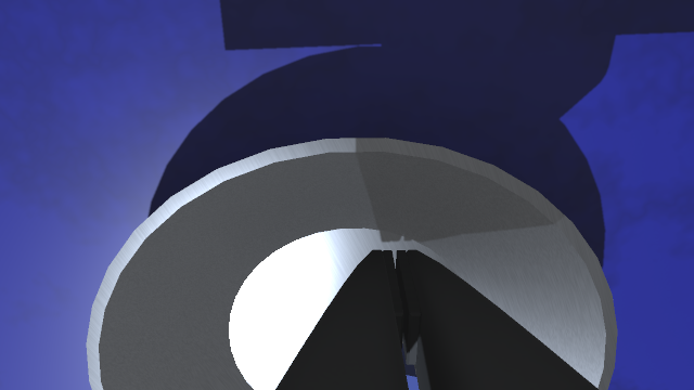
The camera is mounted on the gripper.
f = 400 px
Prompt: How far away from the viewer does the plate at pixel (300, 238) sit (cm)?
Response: 11.5 cm

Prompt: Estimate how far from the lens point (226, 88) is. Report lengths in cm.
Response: 10.3 cm

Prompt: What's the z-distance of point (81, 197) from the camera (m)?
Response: 0.113 m

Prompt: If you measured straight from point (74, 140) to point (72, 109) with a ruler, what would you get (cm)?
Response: 0.8 cm

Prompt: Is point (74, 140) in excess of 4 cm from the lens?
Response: Yes

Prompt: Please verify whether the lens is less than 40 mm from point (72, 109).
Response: No

